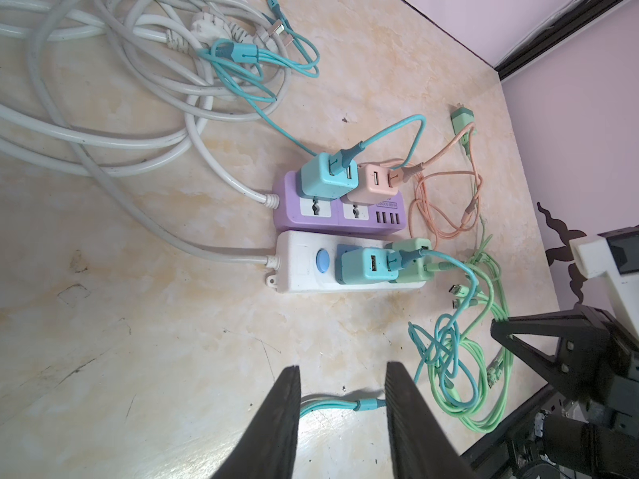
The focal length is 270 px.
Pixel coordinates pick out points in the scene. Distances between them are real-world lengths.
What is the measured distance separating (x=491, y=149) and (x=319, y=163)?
0.53 m

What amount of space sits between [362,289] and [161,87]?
0.781ft

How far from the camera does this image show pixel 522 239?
551mm

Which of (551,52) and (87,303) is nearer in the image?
(87,303)

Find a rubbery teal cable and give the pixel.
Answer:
(327,404)

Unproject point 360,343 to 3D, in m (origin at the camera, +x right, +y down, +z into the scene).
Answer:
(0.046, 0.105, 0.292)

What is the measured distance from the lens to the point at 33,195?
0.620ft

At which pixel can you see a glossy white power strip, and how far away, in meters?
[302, 266], 0.242 meters

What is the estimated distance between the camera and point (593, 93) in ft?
1.86

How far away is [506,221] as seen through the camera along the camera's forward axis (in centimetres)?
52.6

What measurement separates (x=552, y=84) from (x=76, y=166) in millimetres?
951

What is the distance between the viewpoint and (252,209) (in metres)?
0.26

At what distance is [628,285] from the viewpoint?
7.99 inches

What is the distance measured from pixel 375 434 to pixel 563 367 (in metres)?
0.19

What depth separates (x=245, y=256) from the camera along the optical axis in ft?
0.82

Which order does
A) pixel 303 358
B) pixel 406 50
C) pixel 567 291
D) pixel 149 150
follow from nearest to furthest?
pixel 149 150
pixel 303 358
pixel 406 50
pixel 567 291

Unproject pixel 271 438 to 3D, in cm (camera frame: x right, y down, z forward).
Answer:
(-1.1, 4.5, 6.8)

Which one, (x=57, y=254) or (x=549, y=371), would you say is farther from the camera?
(x=549, y=371)

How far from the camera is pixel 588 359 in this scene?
21.8 cm
